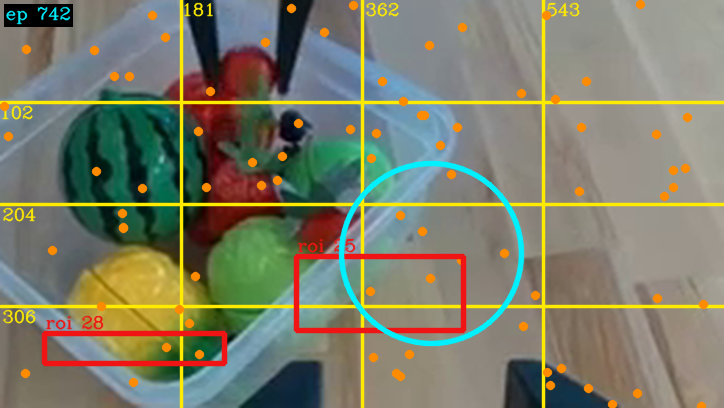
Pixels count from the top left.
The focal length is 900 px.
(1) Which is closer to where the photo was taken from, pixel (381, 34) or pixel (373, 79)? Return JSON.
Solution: {"value": "pixel (373, 79)"}
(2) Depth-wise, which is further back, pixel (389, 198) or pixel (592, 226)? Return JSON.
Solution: {"value": "pixel (592, 226)"}
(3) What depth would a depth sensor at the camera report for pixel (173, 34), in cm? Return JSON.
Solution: {"value_cm": 44.9}
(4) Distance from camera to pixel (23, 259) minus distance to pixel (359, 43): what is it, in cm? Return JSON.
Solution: {"value_cm": -9.2}
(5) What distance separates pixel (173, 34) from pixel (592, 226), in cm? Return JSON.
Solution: {"value_cm": 21.9}
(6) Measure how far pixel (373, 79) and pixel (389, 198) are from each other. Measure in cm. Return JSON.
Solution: {"value_cm": 6.6}
